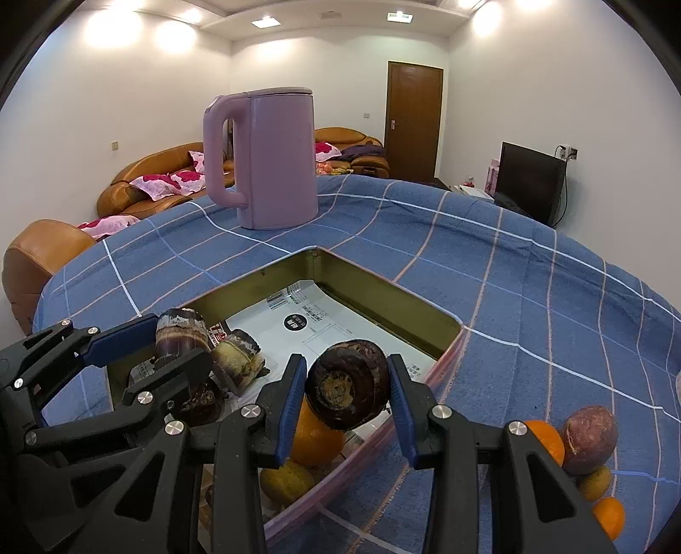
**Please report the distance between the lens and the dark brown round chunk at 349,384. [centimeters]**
10.1 centimeters.

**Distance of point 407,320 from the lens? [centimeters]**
19.1 centimeters.

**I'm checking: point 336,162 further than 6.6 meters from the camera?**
Nope.

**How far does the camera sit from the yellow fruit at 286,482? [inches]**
3.8 inches.

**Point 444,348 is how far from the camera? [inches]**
6.9 inches.

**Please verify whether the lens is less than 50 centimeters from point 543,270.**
Yep.

